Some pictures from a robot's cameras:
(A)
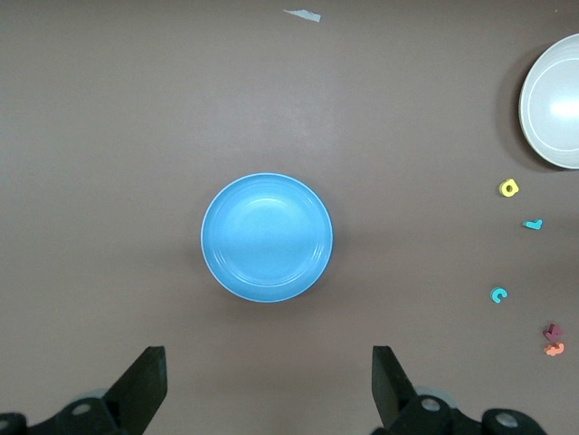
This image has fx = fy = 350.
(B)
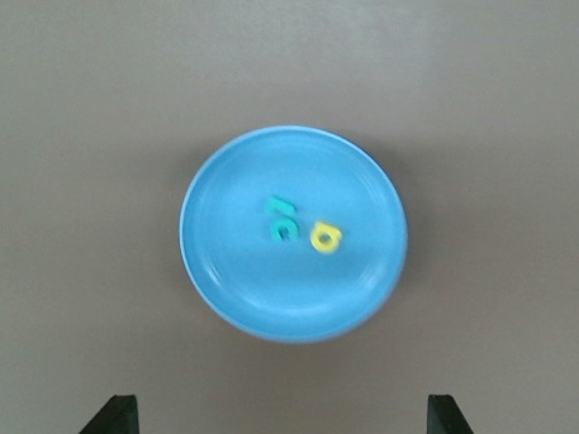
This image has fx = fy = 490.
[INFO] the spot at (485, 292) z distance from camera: 46.1 cm
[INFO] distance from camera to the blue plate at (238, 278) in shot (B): 46.2 cm
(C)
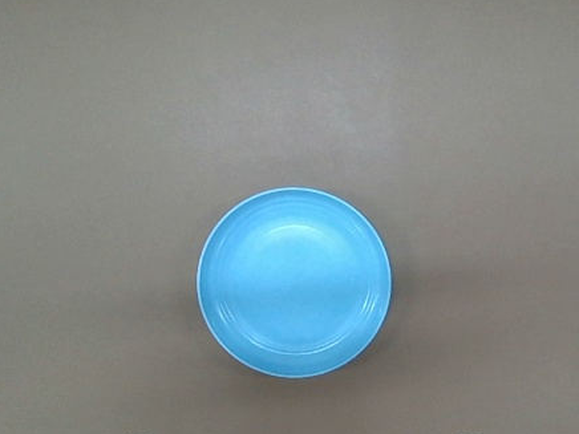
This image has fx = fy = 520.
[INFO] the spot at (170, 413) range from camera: 56.5 cm
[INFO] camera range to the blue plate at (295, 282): 54.3 cm
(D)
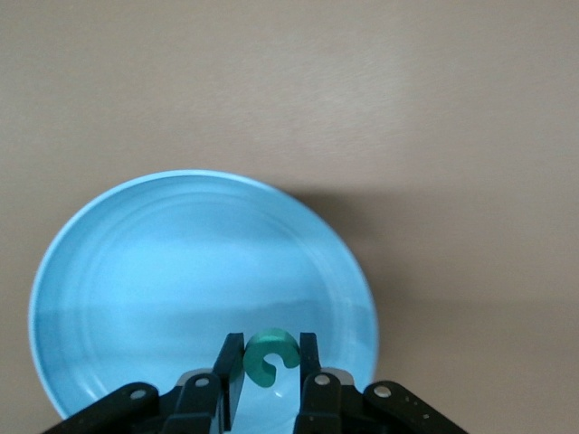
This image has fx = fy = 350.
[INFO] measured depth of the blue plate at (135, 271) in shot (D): 21.1 cm
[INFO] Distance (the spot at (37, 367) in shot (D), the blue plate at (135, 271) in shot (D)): 7.5 cm
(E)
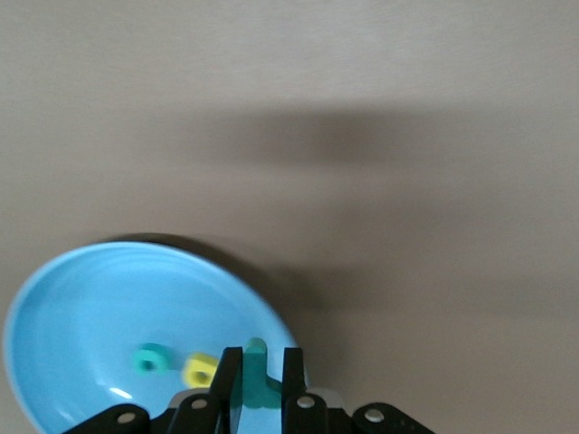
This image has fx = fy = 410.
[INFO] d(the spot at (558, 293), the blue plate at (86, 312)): 29.6 cm
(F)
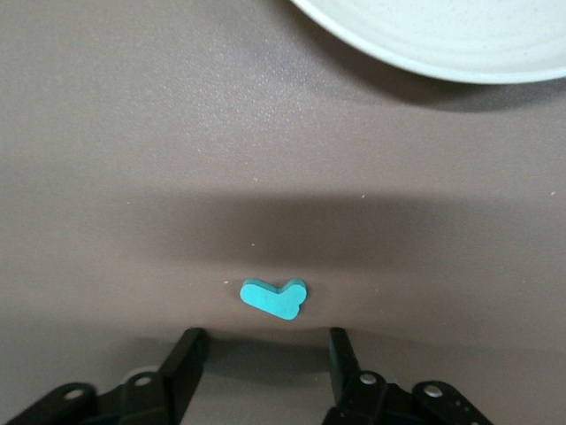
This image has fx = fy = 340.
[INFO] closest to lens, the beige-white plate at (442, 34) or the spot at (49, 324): The beige-white plate at (442, 34)
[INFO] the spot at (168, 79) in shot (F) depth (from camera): 13.4 cm
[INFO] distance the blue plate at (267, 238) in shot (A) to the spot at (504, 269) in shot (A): 39.5 cm
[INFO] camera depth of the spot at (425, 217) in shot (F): 14.1 cm
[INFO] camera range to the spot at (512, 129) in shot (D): 19.7 cm
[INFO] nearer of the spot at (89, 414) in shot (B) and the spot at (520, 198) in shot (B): The spot at (520, 198) in shot (B)
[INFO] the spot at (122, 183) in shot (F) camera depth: 14.2 cm
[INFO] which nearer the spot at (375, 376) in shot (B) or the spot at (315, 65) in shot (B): The spot at (315, 65) in shot (B)
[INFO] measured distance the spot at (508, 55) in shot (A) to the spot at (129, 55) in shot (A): 56.6 cm
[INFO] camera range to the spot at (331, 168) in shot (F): 13.9 cm
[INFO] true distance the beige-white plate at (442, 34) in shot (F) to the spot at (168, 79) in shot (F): 10.4 cm
